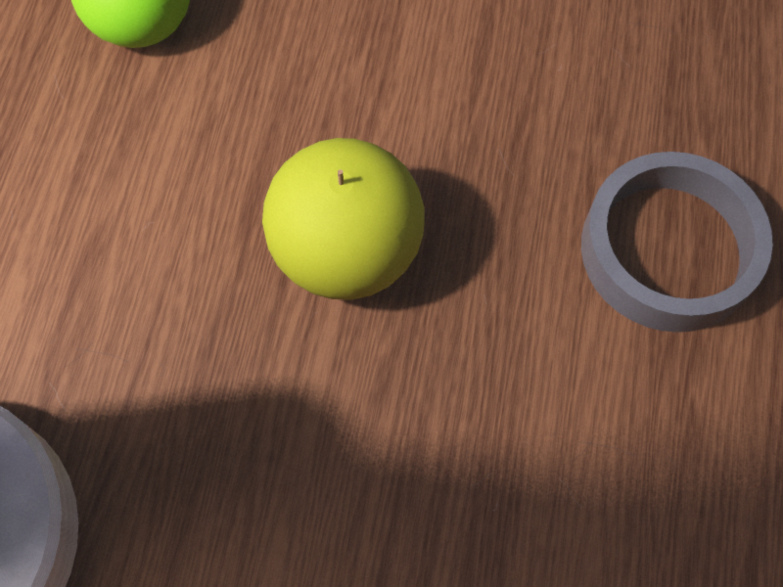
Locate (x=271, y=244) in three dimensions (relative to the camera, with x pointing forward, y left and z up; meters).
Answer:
(0.478, 0.058, 0.024)

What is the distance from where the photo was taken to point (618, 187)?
1.695 feet

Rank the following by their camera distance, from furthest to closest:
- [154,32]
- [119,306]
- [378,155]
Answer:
[154,32]
[119,306]
[378,155]

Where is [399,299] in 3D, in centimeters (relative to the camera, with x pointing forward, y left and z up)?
(51.7, -0.4, -0.3)

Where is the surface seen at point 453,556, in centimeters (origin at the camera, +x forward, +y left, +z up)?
(46.6, -2.9, -12.4)

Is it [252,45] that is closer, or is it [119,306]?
[119,306]

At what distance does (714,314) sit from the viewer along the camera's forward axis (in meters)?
0.493

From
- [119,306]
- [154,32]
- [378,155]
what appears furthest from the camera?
[154,32]

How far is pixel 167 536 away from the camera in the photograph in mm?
469

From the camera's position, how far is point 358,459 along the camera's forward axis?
0.484 m

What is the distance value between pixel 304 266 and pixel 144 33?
180mm

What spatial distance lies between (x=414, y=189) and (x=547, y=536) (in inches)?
7.03

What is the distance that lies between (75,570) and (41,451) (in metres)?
0.060

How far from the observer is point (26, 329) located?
50.9 centimetres

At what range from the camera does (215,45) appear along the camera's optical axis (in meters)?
0.578

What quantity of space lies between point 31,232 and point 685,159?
0.351 m

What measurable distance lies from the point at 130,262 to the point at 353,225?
0.140m

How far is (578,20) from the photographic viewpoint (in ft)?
1.927

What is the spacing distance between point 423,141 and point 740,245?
181 millimetres

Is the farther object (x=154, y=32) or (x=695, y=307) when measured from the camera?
(x=154, y=32)

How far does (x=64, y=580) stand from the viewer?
0.452 m

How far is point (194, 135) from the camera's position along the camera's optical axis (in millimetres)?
554

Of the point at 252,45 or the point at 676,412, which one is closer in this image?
the point at 676,412
